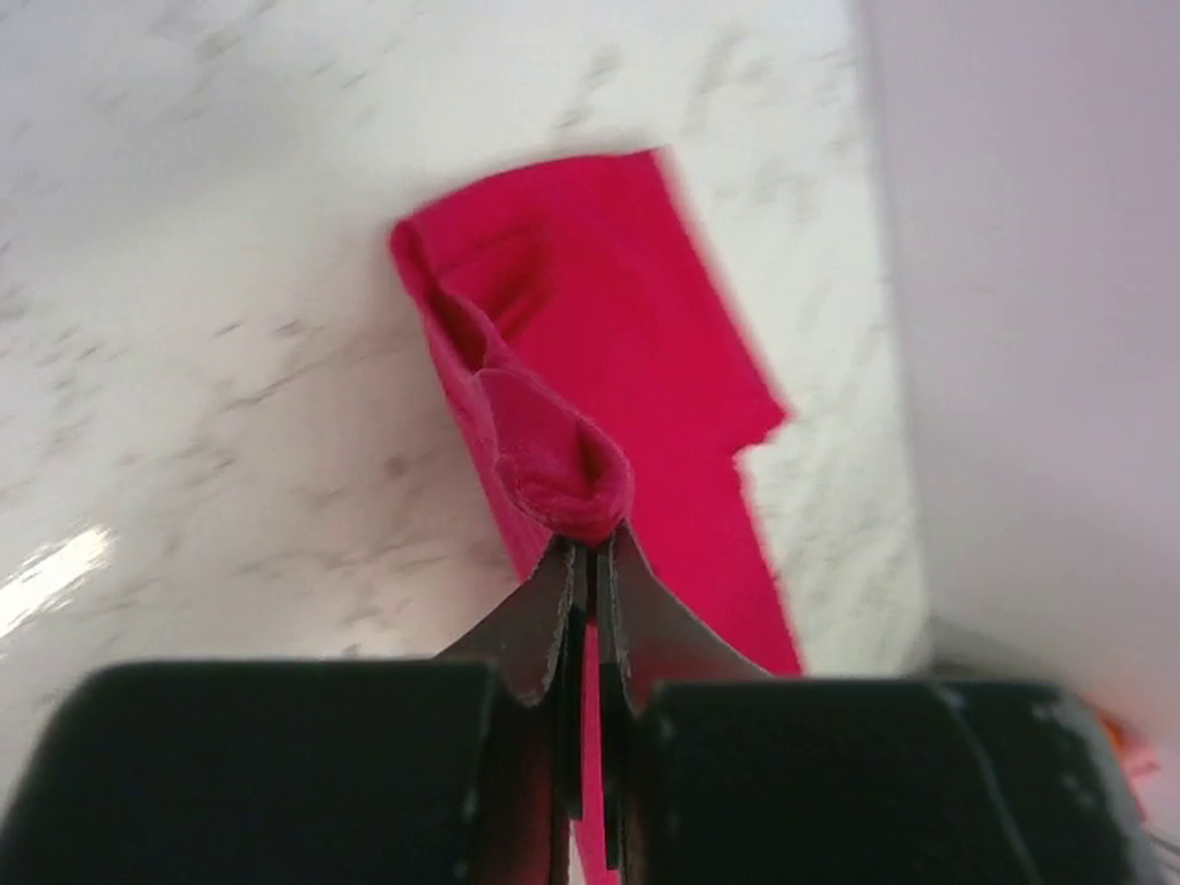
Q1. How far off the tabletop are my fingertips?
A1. About 17.4cm

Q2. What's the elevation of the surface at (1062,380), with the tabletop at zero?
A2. About 13.2cm

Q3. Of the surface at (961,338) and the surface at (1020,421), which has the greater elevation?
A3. The surface at (1020,421)

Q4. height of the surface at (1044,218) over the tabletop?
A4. About 11.7cm

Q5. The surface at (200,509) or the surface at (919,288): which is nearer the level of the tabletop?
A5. The surface at (200,509)

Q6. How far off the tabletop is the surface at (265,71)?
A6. About 0.0cm

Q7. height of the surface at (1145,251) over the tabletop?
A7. About 17.5cm

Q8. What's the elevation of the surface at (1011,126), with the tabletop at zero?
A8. About 9.8cm

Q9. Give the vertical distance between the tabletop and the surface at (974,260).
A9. About 7.1cm

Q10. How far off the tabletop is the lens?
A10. About 27.4cm

